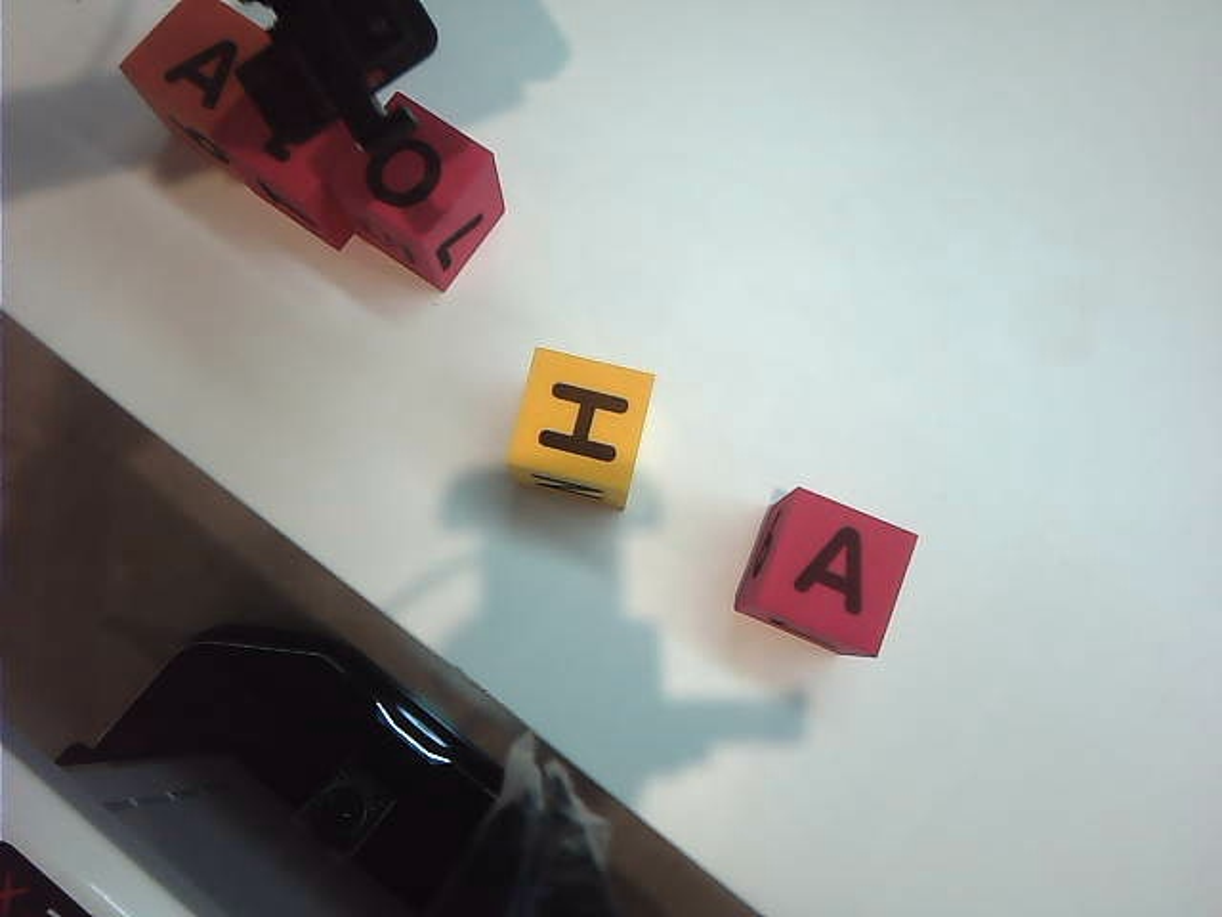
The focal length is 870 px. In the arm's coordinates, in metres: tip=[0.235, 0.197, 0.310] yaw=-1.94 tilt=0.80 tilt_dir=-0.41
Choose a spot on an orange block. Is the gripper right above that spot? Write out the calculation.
Orange block: at (184, 67)
Going straight down, the gripper lands at: (578, 707)
Gap right in the picture ≈ -0.178 m
Gap up in the picture ≈ 0.263 m
Picture right, in the arm's axes = (cos(yaw), sin(yaw)) = (cos(-1.94), sin(-1.94)) = (-0.361, -0.933)
Picture up, in the arm's axes = (-sin(yaw), cos(yaw)) = (0.933, -0.361)
Move = gap right × picture right + gap up × picture up = -0.178 × (-0.361, -0.933) + 0.263 × (0.933, -0.361) = (0.310, 0.071) m
New position = tip + move = (0.235, 0.197) + (0.310, 0.071) = (0.545, 0.268) m
Length of the move = √(0.310² + 0.071²) = 0.318 m
Lined up (within 0.02 m)? 0.318 ≥ 0.02, so no
